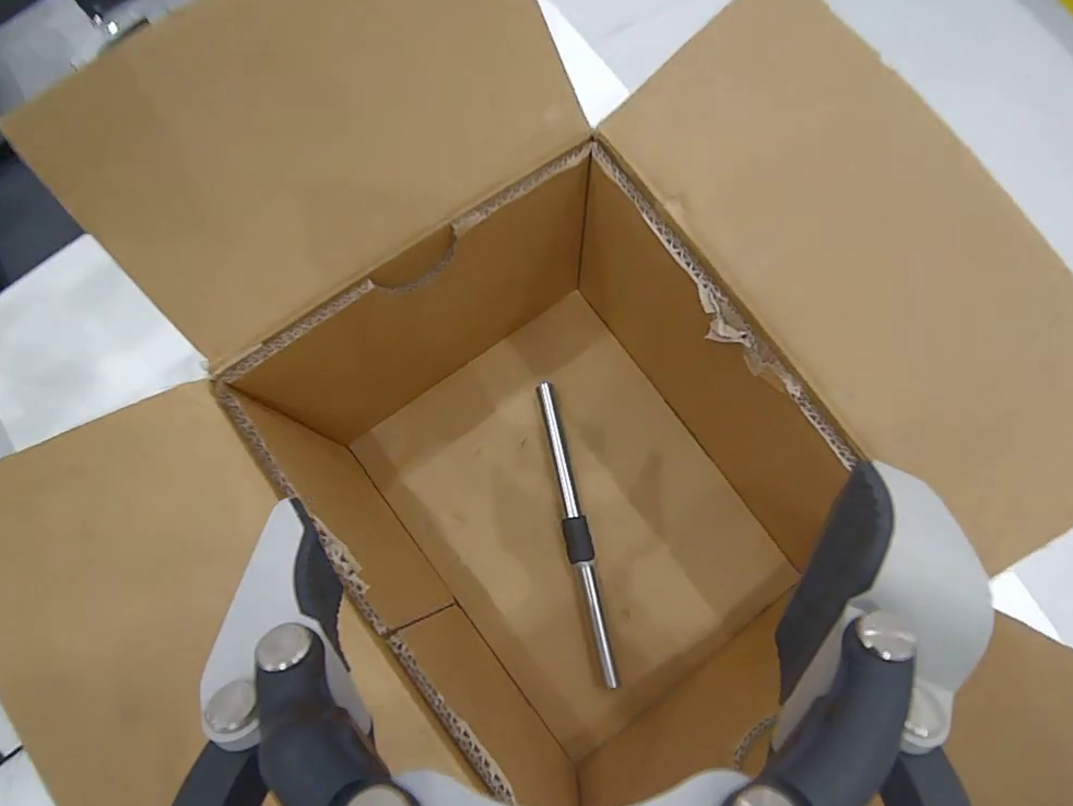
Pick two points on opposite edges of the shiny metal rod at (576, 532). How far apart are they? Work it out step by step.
True span ≈ 21.7 cm
Edges: (546, 382), (607, 687)
Apparent span = √((607 - 546)² + (687 - 382)²) = 311 px
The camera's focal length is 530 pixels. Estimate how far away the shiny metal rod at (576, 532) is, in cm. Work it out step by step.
Distance = focal length × true span / apparent span = 530 × 21.7 / 311 = 37.0 cm
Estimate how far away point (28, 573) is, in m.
0.191
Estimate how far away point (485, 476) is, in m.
0.394
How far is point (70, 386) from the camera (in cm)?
40.2
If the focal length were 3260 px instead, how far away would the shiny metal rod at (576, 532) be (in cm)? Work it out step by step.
Distance = focal length × true span / apparent span = 3260 × 21.7 / 311 = 227.5 cm
